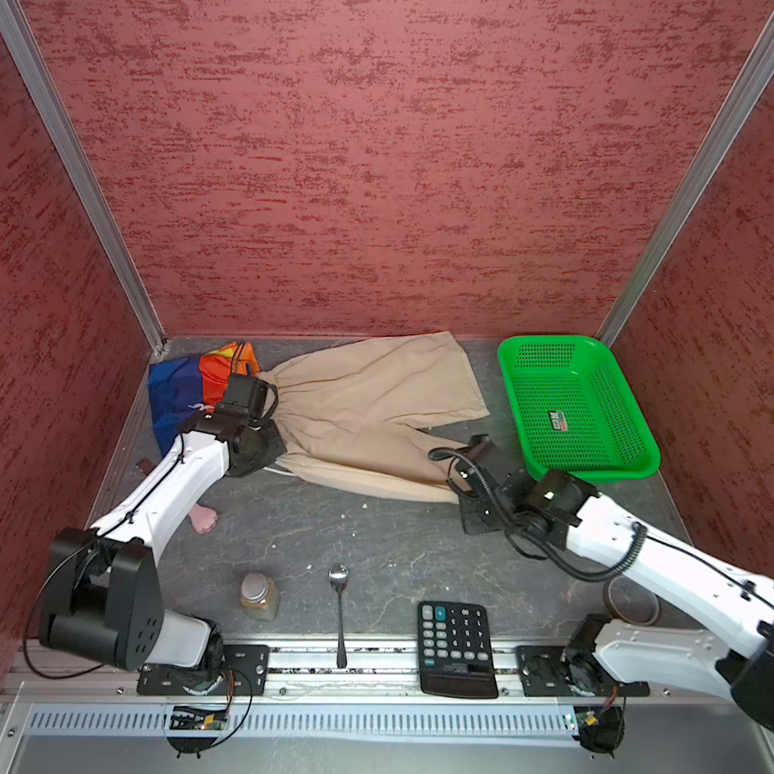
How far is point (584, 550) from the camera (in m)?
0.529
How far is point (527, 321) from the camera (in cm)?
123.8
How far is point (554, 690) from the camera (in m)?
0.737
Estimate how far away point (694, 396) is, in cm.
94.9
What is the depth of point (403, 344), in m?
1.205
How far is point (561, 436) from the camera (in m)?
1.050
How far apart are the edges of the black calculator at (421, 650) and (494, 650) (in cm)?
11.9
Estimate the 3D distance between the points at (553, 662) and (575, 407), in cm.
55.9
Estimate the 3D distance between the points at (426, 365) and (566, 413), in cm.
34.8
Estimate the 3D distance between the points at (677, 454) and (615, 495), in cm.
16.5
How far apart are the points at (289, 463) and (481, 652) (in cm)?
44.8
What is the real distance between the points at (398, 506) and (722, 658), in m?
0.548
